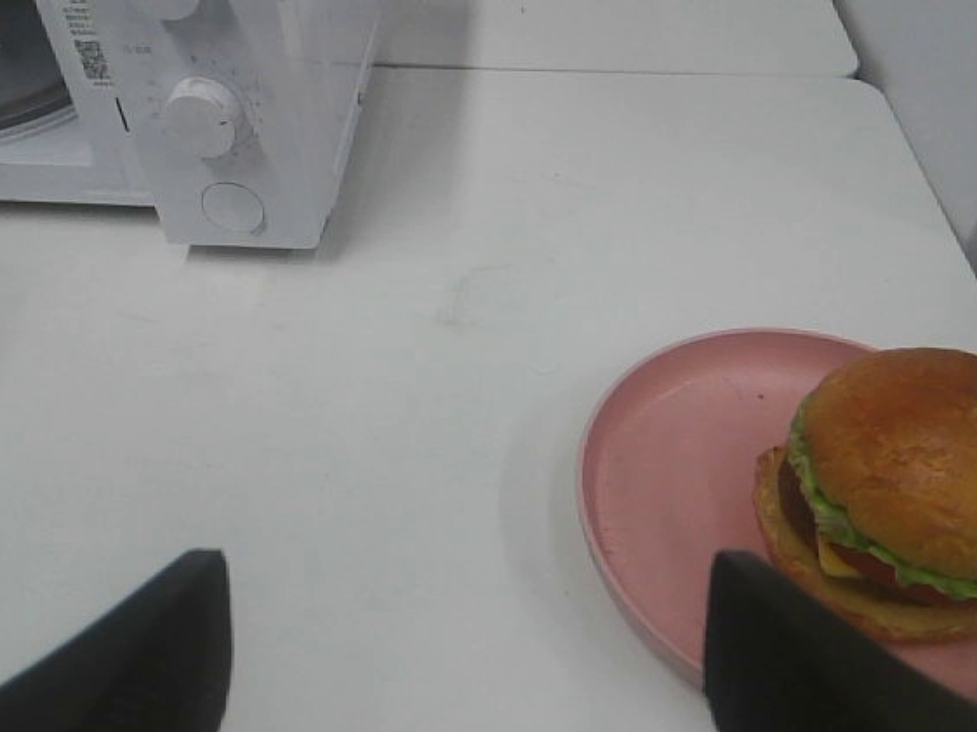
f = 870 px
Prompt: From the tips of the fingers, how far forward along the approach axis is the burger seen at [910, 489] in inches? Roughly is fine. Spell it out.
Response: seven inches

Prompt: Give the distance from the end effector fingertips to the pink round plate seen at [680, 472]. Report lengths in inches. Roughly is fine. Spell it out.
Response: twelve inches

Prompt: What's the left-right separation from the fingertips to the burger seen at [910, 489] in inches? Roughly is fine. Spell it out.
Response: six inches to the right

